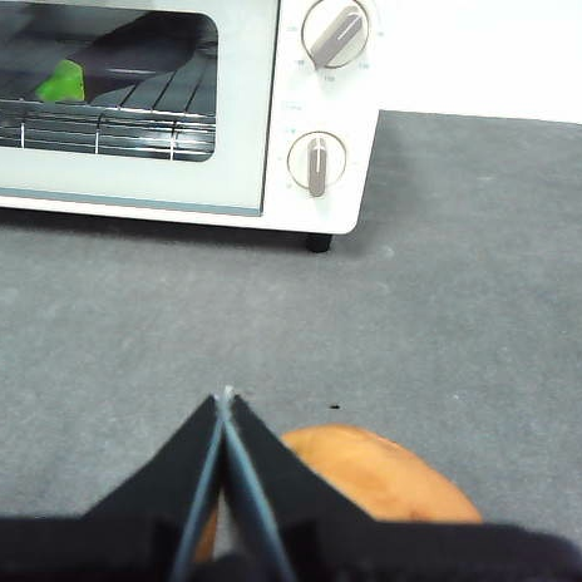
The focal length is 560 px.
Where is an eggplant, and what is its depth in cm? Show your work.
Position in the image: (62, 84)
Edge pixels: (38, 86), (208, 24)
Apparent span = sqrt((208 - 38)**2 + (86 - 24)**2) = 181 px
True span ~ 11.3 cm
Distance from the camera = focal length * true span / apparent span = 560 * 11.3 / 181 = 35.0 cm
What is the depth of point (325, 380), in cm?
30.9
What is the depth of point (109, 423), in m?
0.276
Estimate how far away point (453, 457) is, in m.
0.271
